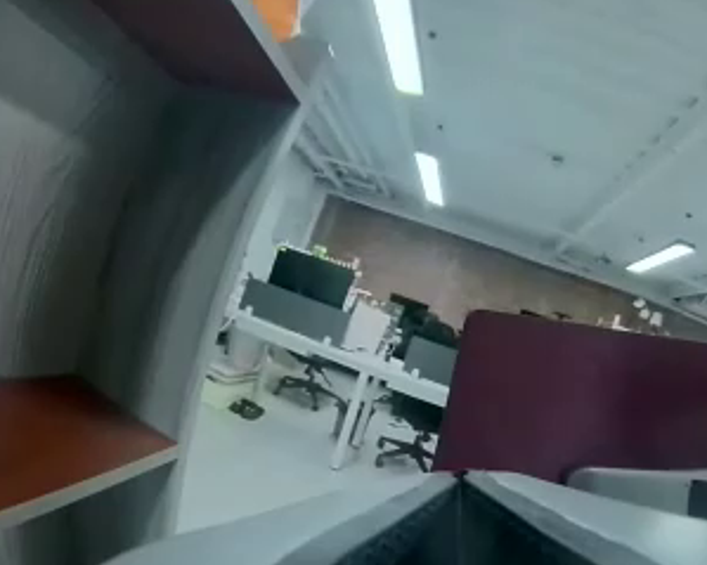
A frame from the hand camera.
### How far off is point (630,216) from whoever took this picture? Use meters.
2.94

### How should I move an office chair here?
Roll it gently on its wheels.

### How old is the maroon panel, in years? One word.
Unknown

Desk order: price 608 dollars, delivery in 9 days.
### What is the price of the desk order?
The desk order's price is 608 dollars.

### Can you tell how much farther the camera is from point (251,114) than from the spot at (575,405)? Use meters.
0.12

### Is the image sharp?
No, it looks rather soft and blurry.

